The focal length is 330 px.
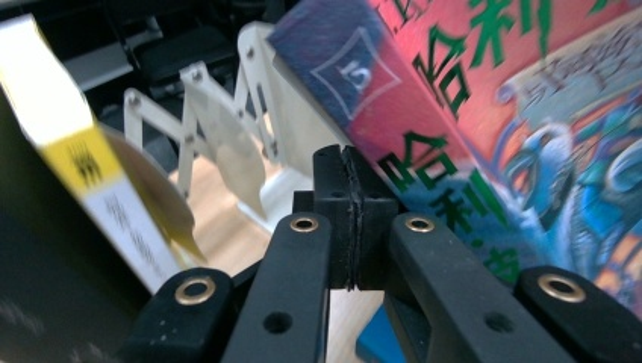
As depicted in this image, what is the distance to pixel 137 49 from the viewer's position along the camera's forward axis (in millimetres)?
1457

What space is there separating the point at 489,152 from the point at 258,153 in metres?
0.19

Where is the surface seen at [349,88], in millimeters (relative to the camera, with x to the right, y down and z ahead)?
(9, -29, 101)

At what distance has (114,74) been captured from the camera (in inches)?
66.96

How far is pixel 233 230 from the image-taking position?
1.130ft

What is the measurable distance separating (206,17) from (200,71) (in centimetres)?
176.8

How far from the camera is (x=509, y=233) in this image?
0.332 feet

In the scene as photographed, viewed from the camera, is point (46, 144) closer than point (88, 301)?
Yes

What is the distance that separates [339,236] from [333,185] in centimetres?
1.5

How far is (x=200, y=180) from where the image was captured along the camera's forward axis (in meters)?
0.41

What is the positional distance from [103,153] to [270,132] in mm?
305

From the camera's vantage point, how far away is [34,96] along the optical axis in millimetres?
100

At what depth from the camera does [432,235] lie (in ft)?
0.24

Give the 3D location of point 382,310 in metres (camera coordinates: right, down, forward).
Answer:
(0.044, 0.092, 0.234)

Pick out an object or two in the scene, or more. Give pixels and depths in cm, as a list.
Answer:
- blurred black-and-yellow book (84,188): 9.8 cm
- white accordion rack (227,136): 28.1 cm

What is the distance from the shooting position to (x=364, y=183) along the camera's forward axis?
0.09m

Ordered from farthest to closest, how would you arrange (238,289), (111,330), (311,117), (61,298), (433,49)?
(311,117), (111,330), (61,298), (433,49), (238,289)

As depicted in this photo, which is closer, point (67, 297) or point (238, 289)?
point (238, 289)
